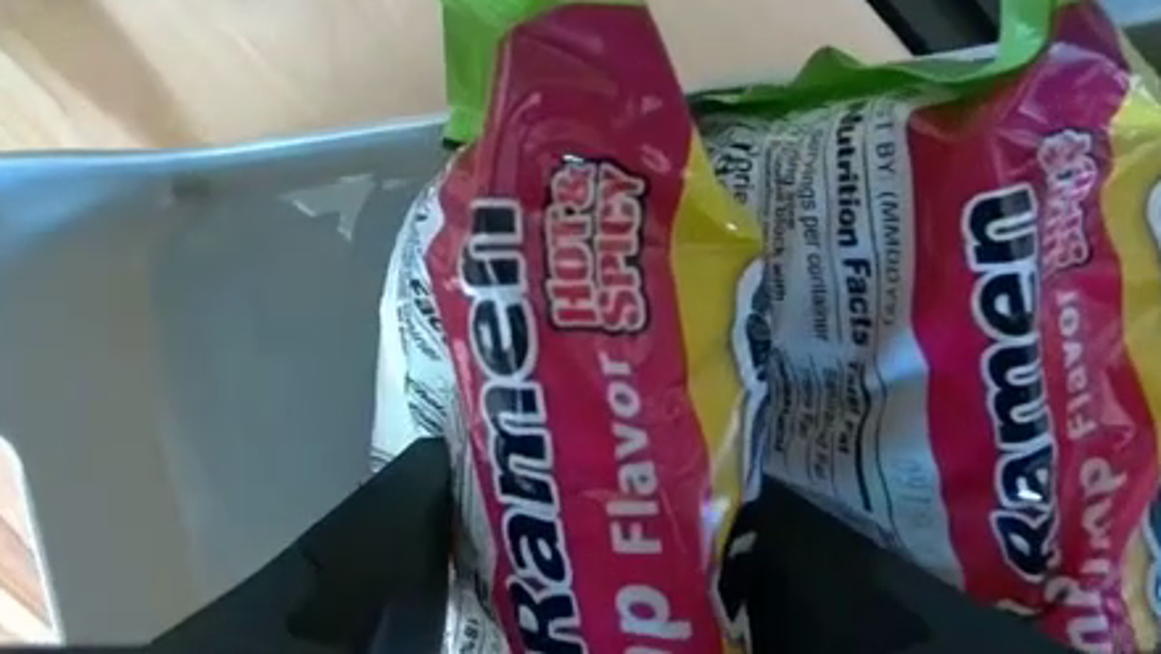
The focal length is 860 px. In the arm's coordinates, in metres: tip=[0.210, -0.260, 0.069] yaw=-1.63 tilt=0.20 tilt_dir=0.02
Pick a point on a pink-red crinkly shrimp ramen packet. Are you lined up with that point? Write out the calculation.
Pink-red crinkly shrimp ramen packet: pixel (584, 381)
Where the gripper would land: (572, 483)
Gap right in the image ≈ -0.001 m
Gap up in the image ≈ 0.020 m
Image right, in the arm's axes = (cos(yaw), sin(yaw)) = (cos(-1.63), sin(-1.63)) = (-0.059, -0.998)
Image up, in the arm's axes = (-sin(yaw), cos(yaw)) = (0.998, -0.059)
Move = gap right × image right + gap up × image up = -0.001 × (-0.059, -0.998) + 0.020 × (0.998, -0.059) = (0.020, 0.000) m
Target = tip + move = (0.210, -0.260) + (0.020, 0.000) = (0.230, -0.260) m
Distance to move = √(0.020² + 0.000²) = 0.02000 m
Lined up (within 0.02 m)? 0.02000 ≥ 0.02, so no
